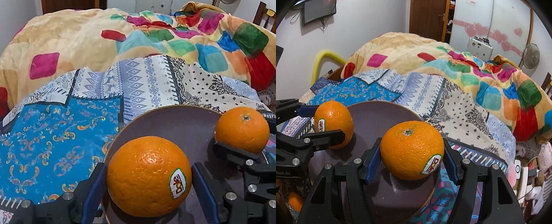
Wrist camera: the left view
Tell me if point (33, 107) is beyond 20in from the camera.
No
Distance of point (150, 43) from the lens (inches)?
15.9in
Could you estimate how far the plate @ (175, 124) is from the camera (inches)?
7.3in
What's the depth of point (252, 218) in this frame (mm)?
46mm
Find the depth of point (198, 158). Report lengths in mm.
161mm
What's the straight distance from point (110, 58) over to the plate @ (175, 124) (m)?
0.282m
